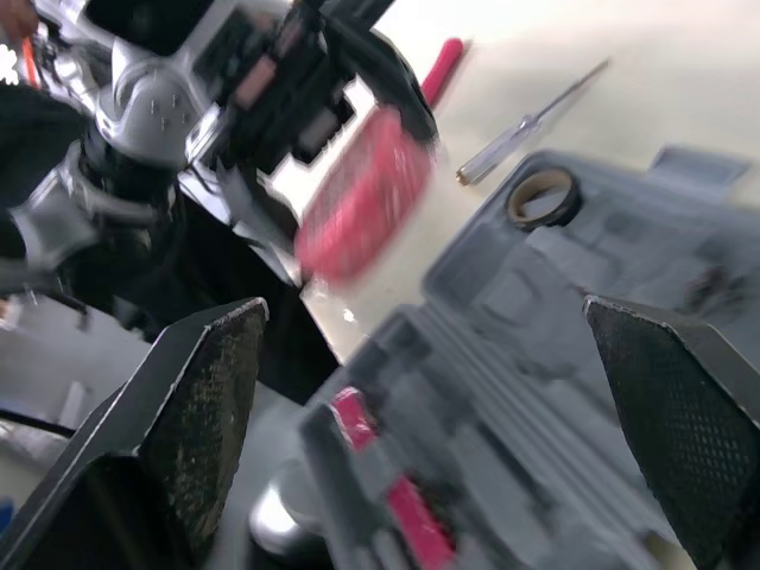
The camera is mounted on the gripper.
**Which side edge of the image, left or right, would the black tape roll reach first if pushed sideways along the shortest route out?**
right

**If someone blew on the black tape roll from the side facing away from the middle of the photo, which way would it drift in the image, right or left?**
left

